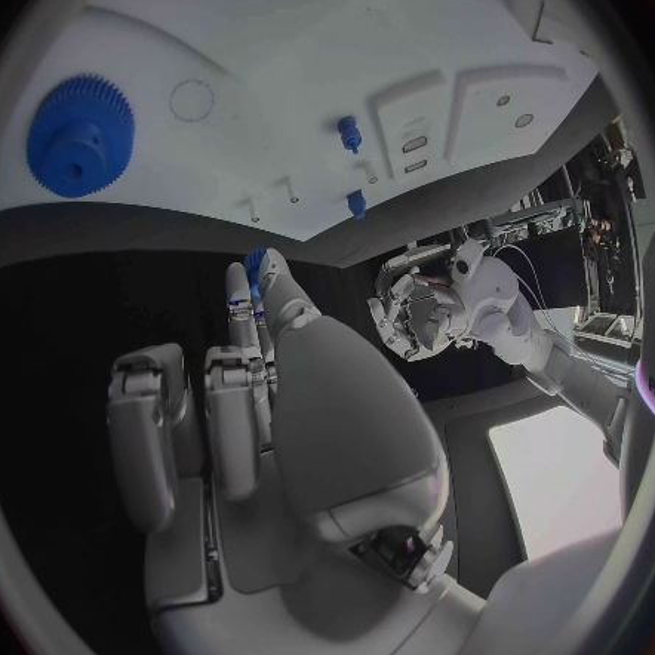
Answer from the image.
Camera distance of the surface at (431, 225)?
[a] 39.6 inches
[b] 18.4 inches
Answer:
b
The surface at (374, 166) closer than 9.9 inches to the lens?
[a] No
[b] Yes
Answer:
b
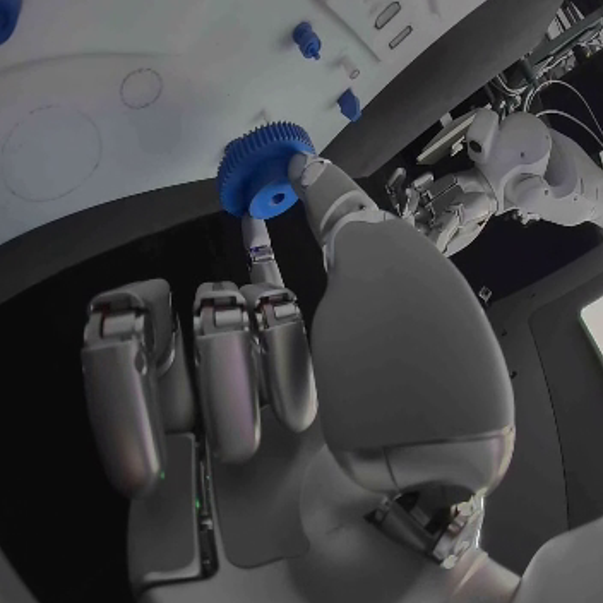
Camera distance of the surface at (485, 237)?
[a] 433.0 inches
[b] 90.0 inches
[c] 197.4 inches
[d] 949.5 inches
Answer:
b
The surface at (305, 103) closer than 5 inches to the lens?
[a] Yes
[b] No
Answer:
b
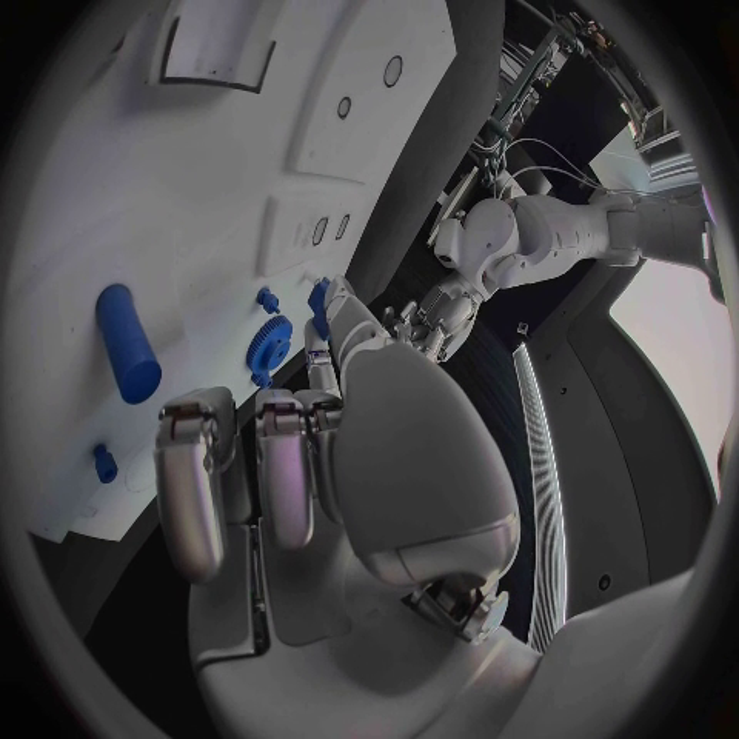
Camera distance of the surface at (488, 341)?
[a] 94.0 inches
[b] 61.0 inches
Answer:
a
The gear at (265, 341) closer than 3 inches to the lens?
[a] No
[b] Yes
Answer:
a
